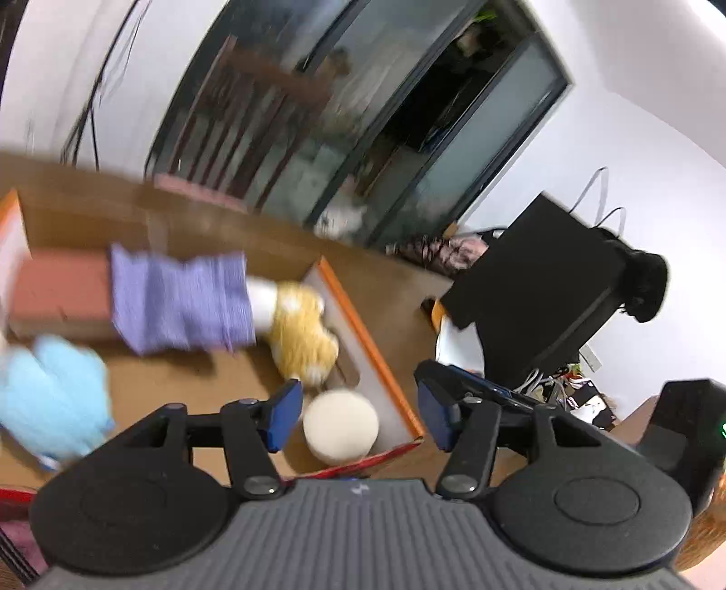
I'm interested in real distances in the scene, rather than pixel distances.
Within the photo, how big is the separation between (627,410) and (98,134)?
3806 millimetres

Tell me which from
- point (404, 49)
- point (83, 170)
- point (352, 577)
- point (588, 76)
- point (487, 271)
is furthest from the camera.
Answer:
point (588, 76)

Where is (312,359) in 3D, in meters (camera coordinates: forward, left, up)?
(0.291, 0.042, -0.049)

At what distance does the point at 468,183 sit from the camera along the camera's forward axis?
2.56 meters

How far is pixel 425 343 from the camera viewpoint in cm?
54.7

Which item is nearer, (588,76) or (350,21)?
(350,21)

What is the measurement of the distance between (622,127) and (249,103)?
2.88 m

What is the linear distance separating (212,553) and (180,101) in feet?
6.26

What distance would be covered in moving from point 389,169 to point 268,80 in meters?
1.81

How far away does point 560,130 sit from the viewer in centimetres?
226.6

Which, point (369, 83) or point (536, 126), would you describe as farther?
point (536, 126)

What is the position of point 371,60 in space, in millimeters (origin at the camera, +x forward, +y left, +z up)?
(1614, -61, 1418)

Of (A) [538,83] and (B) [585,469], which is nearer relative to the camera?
(B) [585,469]

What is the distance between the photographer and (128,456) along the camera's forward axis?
0.06 meters

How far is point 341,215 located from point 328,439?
244.8cm

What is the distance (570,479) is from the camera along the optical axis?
0.05 metres

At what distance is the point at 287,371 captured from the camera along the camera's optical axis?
0.944 ft

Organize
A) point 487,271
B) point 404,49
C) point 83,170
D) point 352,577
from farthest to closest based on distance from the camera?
point 404,49, point 487,271, point 83,170, point 352,577

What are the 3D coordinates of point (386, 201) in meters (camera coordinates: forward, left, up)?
(2.562, -0.194, 0.792)

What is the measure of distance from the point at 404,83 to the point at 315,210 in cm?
102.7

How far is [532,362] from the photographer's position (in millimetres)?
503

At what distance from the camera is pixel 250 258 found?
0.33 meters

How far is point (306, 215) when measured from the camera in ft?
7.40
